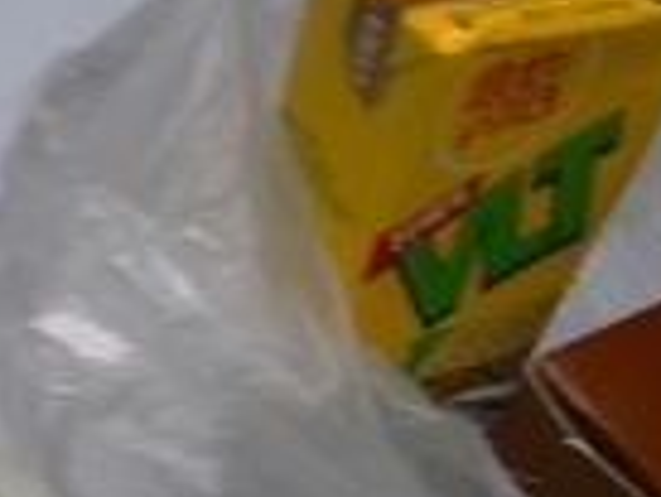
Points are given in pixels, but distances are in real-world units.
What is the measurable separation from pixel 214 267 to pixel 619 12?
0.084 m

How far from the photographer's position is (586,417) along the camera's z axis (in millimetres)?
195

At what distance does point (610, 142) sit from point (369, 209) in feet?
0.172

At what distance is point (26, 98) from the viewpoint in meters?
0.311

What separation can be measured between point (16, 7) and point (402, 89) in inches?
8.26

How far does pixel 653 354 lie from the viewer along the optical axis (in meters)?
0.209

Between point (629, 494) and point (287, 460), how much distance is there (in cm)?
5.9

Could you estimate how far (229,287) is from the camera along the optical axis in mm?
189

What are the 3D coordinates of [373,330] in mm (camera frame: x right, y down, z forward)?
(8, 17, 220)

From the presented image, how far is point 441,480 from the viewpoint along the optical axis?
0.658 ft

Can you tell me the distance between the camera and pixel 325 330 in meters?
0.203

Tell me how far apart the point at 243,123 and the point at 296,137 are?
0.035 feet

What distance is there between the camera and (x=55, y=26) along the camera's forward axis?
343 millimetres

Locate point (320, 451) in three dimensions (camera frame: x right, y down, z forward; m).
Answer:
(-0.003, 0.038, 0.198)

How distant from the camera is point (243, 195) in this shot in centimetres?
20.0

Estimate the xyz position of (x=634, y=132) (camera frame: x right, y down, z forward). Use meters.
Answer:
(0.058, -0.023, 0.217)

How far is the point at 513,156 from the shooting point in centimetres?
20.5
